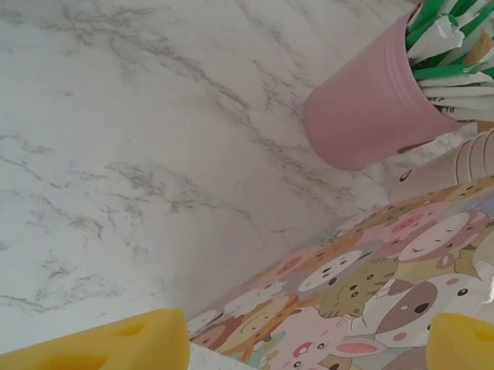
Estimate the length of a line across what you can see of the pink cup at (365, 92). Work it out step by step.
Actual span ≈ 9.8 cm
Endpoints: (350, 60), (394, 153)
Apparent span = √((394 − 350)² + (153 − 60)²) = 103 px
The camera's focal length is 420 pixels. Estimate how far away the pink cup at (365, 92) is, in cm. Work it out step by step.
Depth = focal length × actual span / apparent span = 420 × 9.8 / 103 = 40.0 cm
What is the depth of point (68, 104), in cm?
34.3
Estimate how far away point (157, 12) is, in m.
0.397
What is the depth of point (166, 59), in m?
0.393
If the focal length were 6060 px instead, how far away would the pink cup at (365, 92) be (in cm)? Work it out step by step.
Depth = focal length × actual span / apparent span = 6060 × 9.8 / 103 = 576.6 cm
